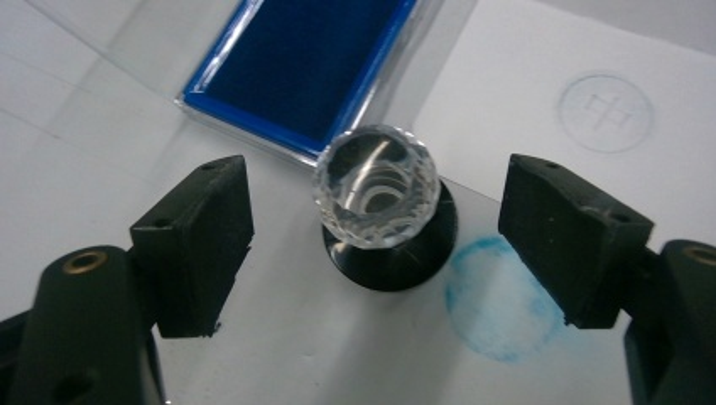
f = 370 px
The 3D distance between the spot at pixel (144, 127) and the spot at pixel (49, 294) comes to 15.4 cm.
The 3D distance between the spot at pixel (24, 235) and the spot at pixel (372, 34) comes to 20.1 cm.
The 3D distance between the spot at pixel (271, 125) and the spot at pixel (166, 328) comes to 10.8 cm.
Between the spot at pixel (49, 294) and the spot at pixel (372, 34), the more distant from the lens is the spot at pixel (372, 34).
